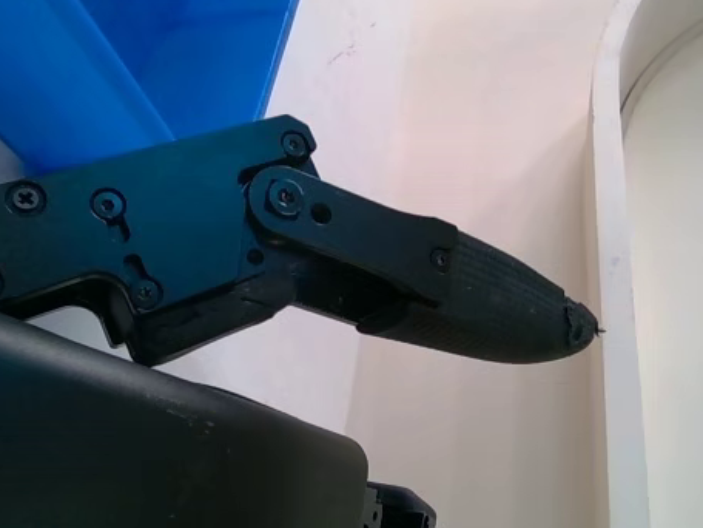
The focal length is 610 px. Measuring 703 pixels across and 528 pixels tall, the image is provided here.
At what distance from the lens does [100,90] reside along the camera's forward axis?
17.5 cm

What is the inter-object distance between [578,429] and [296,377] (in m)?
0.33

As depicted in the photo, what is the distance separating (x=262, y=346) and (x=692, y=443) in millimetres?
429

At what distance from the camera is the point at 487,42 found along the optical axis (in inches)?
30.07

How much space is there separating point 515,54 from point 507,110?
0.08m

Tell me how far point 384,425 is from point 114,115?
0.53 m

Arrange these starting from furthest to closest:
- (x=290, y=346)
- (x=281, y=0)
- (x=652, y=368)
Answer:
(x=652, y=368), (x=290, y=346), (x=281, y=0)

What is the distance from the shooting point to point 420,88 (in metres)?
0.76

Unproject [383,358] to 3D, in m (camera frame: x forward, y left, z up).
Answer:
(0.679, -0.035, -0.107)

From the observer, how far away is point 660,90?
724 millimetres

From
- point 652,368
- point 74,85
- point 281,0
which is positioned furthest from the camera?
point 652,368

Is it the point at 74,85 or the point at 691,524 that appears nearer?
the point at 74,85

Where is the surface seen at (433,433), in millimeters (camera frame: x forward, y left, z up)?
(636, -87, -178)

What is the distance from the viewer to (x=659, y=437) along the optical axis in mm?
574

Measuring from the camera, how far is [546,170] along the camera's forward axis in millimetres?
703

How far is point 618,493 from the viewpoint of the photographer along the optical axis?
47.9 cm

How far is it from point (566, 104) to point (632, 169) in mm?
107

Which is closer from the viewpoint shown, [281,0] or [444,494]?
[281,0]

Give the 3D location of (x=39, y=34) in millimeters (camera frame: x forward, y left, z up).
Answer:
(161, 84, 62)

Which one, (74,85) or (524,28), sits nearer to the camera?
(74,85)

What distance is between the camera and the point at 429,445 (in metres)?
0.63

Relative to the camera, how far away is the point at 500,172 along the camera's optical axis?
710 millimetres

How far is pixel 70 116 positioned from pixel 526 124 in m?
0.62
